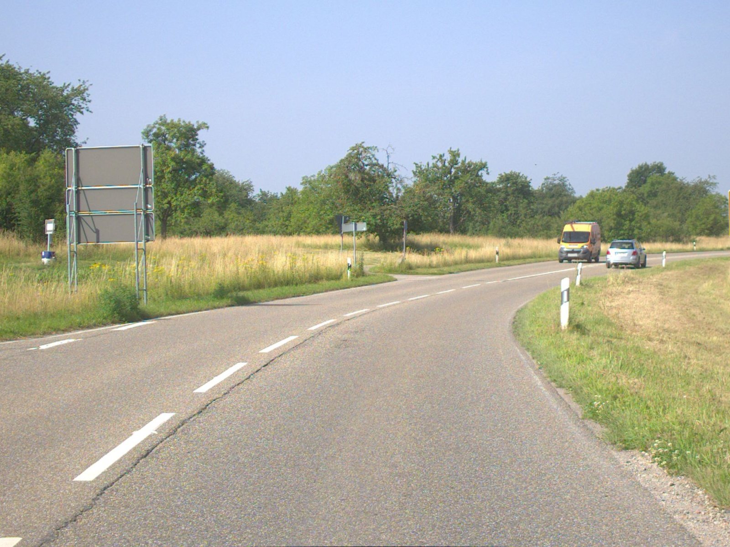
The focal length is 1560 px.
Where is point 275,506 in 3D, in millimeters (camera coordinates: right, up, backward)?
(-516, -1335, -9032)

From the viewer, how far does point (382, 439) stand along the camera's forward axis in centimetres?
1221

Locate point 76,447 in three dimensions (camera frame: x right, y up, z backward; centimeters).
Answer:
(-214, -129, -1160)

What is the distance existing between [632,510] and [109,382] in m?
9.14

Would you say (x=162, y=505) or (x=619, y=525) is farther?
(x=162, y=505)

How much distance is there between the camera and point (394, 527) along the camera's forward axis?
8486 millimetres

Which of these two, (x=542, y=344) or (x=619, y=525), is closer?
(x=619, y=525)

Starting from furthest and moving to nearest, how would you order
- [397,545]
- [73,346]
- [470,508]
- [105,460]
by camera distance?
[73,346], [105,460], [470,508], [397,545]

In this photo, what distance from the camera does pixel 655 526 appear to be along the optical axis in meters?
8.54

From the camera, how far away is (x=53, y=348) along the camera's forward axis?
22.6 metres

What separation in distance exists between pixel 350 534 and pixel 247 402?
6.81m

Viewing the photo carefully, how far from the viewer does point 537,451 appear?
1160 cm

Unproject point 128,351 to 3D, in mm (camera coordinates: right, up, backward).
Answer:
(-3267, -1074, -21644)

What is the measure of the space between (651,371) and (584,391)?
72.5 inches

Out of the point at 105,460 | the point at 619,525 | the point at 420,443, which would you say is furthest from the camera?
the point at 420,443

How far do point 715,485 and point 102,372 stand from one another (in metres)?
10.4

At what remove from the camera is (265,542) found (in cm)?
804

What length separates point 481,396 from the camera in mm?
15755

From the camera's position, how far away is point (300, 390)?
16.1m

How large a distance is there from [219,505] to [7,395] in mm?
6934

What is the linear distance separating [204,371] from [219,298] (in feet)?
67.8

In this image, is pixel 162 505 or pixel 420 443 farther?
pixel 420 443

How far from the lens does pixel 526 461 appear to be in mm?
10989
